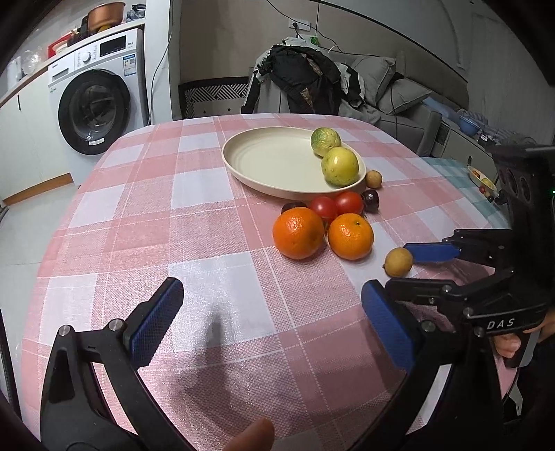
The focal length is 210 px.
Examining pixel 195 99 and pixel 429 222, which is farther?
pixel 195 99

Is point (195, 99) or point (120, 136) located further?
point (195, 99)

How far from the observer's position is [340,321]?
14.1 cm

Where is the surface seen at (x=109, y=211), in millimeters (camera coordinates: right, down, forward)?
(-199, -8, 207)

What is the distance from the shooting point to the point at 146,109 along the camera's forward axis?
87.2 centimetres

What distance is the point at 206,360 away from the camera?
4.47 inches

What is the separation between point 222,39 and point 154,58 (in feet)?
2.20

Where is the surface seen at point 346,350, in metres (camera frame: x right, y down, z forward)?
(0.053, 0.094, 0.123)

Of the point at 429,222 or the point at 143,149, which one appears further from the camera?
the point at 143,149

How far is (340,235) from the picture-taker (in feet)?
0.56

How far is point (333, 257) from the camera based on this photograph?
0.19 meters

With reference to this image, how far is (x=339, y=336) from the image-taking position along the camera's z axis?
5.18 inches

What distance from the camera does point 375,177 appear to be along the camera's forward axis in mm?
265

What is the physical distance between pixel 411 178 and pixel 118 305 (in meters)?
0.45

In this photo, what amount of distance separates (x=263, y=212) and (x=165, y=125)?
15.01 inches

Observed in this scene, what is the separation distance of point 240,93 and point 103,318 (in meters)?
1.68

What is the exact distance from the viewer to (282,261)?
0.592 ft
